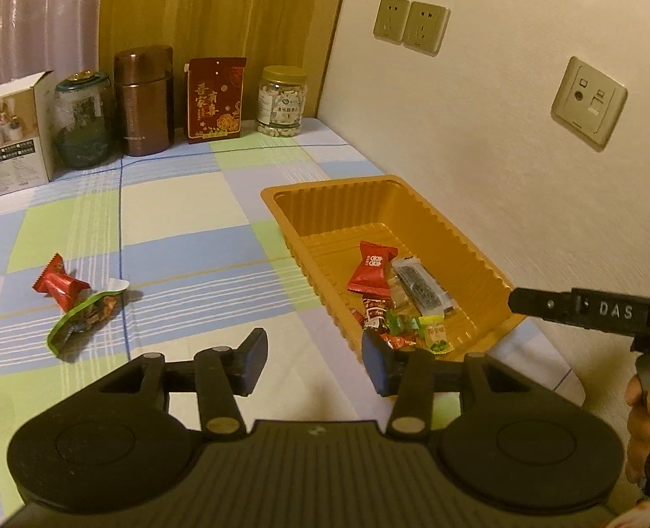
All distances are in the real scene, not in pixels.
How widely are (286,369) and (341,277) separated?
135mm

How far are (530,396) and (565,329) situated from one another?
387 mm

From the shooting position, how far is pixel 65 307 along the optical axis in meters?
0.24

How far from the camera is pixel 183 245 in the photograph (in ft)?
1.16

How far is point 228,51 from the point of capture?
0.51m

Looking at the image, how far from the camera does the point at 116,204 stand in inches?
15.02

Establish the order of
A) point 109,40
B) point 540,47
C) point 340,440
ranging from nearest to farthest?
point 340,440
point 540,47
point 109,40

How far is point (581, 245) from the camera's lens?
29.8cm

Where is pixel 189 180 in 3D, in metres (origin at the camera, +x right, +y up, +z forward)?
(-0.211, 0.130, 0.452)

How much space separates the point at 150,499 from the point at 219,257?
0.33m

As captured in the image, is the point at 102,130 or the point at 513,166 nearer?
the point at 513,166

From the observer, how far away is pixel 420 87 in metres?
0.46

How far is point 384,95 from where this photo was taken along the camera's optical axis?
0.53 meters

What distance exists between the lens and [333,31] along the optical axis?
58.1 cm

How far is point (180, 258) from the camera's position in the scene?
0.34m

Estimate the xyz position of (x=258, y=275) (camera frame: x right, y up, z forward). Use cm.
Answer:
(-7.4, -1.3, 34.7)

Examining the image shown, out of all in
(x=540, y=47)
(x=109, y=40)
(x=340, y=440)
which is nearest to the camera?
(x=340, y=440)

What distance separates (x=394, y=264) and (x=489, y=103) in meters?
0.27

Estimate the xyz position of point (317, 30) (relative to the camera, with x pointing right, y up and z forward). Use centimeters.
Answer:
(-1.2, 51.7, 56.4)

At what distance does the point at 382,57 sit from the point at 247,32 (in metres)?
0.28

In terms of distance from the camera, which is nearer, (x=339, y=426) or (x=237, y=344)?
(x=339, y=426)

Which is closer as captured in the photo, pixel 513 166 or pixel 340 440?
pixel 340 440

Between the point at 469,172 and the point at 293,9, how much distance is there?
19.29 inches
